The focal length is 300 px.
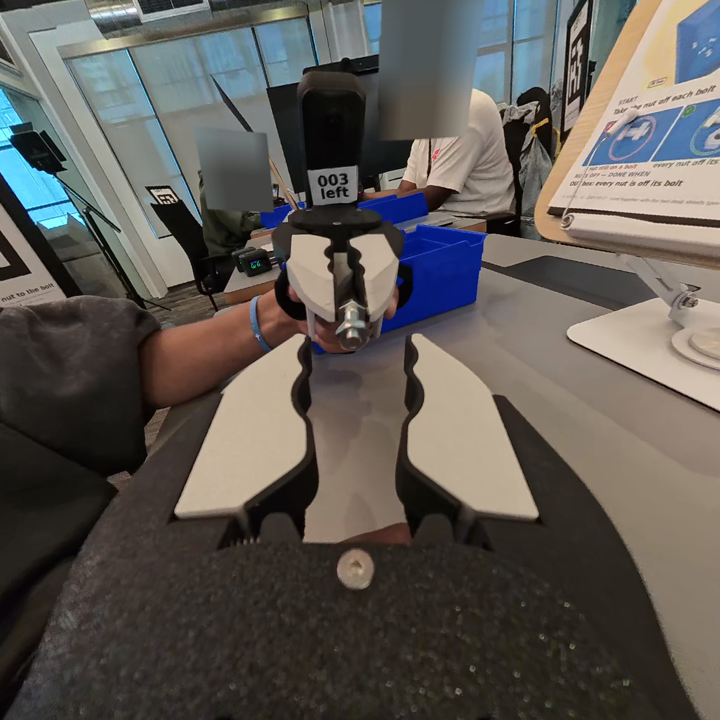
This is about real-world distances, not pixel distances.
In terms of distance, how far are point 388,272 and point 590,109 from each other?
307 millimetres

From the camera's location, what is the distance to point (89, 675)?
0.039m

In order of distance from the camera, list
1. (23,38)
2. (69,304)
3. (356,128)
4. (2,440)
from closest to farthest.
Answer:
(356,128)
(2,440)
(69,304)
(23,38)

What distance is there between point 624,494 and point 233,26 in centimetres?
551.3

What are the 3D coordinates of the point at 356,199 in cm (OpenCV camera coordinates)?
(-0.3, -13.7, 25.8)

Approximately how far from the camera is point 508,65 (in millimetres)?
4386

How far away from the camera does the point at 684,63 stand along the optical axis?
226mm

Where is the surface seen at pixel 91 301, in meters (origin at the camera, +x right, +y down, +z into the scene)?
(-0.303, -0.066, 0.340)

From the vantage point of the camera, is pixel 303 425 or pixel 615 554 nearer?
pixel 615 554

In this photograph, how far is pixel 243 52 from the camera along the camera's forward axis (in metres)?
3.763

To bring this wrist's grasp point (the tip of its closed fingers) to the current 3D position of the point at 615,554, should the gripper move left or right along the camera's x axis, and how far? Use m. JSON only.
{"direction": "right", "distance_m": 0.047}

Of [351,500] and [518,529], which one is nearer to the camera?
[518,529]

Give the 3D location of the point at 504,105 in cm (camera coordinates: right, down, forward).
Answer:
(64.2, -112.9, 134.2)

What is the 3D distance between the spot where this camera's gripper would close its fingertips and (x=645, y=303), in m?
0.425

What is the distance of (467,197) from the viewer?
122.7cm

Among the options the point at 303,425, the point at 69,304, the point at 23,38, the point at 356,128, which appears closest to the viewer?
the point at 303,425

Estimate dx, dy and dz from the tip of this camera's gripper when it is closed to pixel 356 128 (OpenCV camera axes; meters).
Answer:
(-0.002, -0.152, 0.067)

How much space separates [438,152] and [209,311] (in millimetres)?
2957

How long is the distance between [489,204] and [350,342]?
1364 mm

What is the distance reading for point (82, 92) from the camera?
11.753 ft

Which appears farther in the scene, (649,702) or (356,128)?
(356,128)

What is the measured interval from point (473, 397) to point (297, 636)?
2.78 inches

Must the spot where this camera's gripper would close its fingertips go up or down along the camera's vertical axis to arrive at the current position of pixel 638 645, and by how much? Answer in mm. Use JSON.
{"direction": "down", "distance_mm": 52}

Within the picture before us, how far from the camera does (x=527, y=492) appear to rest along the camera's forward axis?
0.065m

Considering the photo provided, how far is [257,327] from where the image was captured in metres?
0.335

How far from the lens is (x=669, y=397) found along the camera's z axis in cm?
25.2

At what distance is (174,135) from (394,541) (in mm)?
5445
